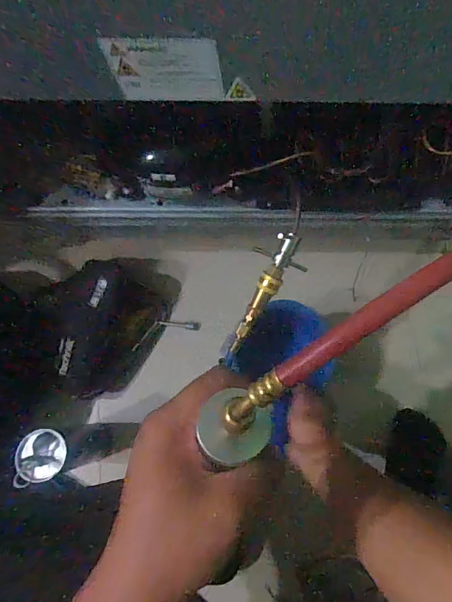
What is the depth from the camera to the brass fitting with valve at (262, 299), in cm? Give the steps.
Edges: (295, 232), (225, 356)
Physical size across the view ≈ 16.4 cm
Size in pixels = √((295 - 225)² + (356 - 232)²) = 142 px
Focal length ≈ 370 px
Distance = focal length × physical size / size in pixels = 370 × 16.4 / 142 = 42.7 cm
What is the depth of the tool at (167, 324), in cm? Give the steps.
Edges: (132, 347), (200, 324)
Physical size across the view ≈ 13.8 cm
Size in pixels = √((200 - 132)² + (347 - 324)²) = 72 px
Distance = focal length × physical size / size in pixels = 370 × 13.8 / 72 = 70.9 cm
